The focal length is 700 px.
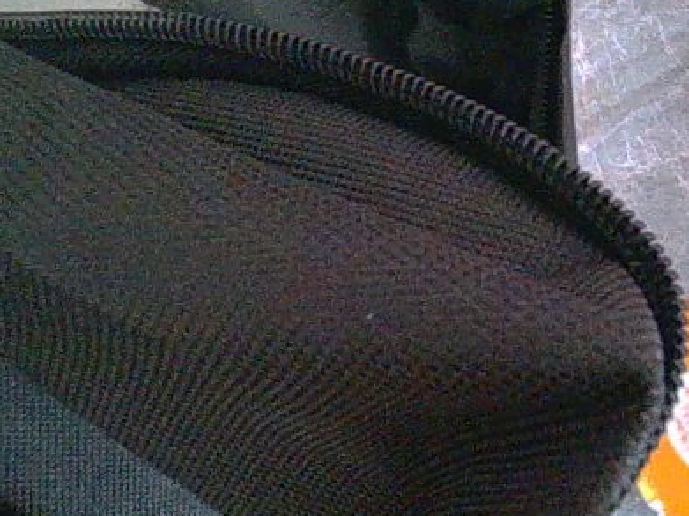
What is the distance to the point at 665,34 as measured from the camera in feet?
0.89

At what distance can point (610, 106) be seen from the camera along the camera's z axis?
0.27 m

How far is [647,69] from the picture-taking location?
0.885 feet

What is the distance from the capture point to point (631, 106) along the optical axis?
10.62 inches

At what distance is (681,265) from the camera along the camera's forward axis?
11.05 inches

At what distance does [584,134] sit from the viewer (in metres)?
0.27
